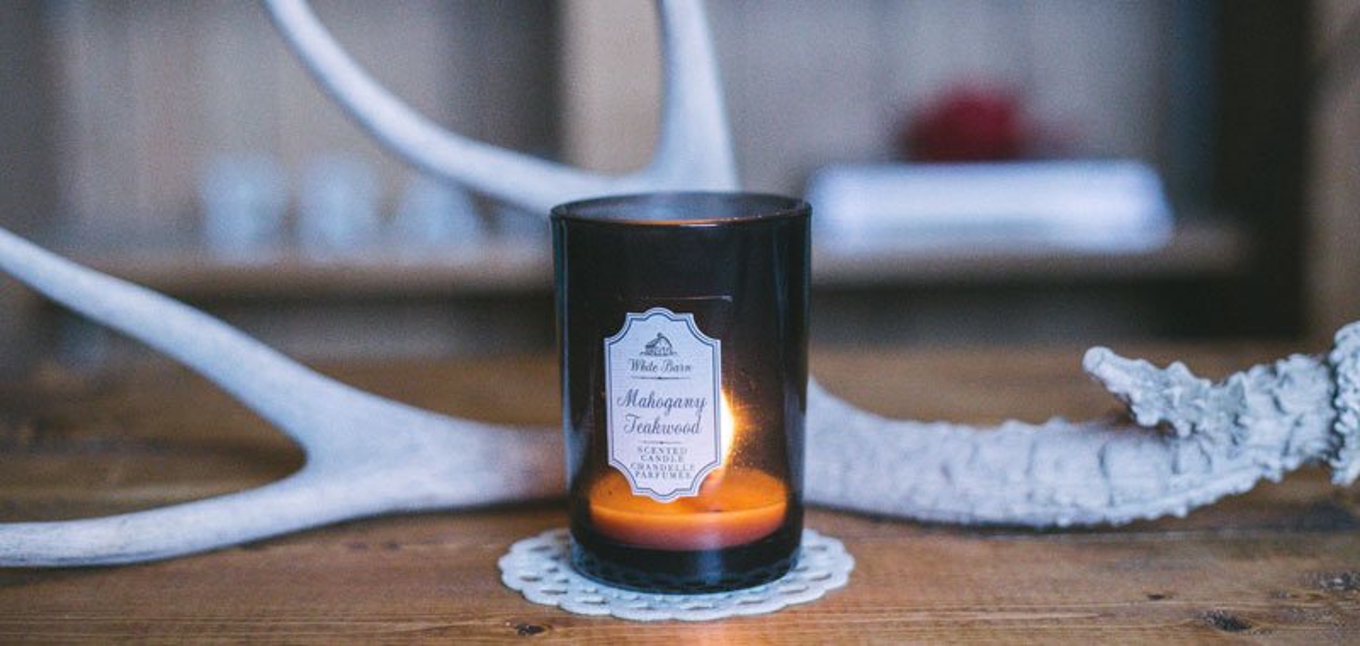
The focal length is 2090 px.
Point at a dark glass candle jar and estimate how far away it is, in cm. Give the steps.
Pixel: (682, 386)
Edge pixels: (679, 192), (685, 590)
Span in pixels = √((685 − 679)² + (590 − 192)²) = 398 px
Real span ≈ 11.5 cm
Distance = focal length × real span ÷ span in pixels = 2090 × 11.5 ÷ 398 = 60.4 cm
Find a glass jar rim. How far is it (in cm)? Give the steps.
Pixel: (682, 208)
Edge pixels: (553, 211), (811, 208)
Span in pixels = √((811 − 553)² + (211 − 208)²) = 258 px
Real span ≈ 7.9 cm
Distance = focal length × real span ÷ span in pixels = 2090 × 7.9 ÷ 258 = 64.0 cm
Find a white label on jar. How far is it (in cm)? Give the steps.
Pixel: (663, 403)
Edge pixels: (658, 308), (667, 500)
Span in pixels = √((667 − 658)² + (500 − 308)²) = 192 px
Real span ≈ 5.5 cm
Distance = focal length × real span ÷ span in pixels = 2090 × 5.5 ÷ 192 = 59.9 cm
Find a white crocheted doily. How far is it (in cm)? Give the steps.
Pixel: (594, 597)
Edge pixels: (502, 580), (842, 583)
Span in pixels = √((842 − 502)² + (583 − 580)²) = 340 px
Real span ≈ 10.1 cm
Distance = focal length × real span ÷ span in pixels = 2090 × 10.1 ÷ 340 = 62.1 cm
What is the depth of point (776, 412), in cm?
61.2
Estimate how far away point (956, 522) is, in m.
0.673
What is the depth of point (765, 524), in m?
0.616
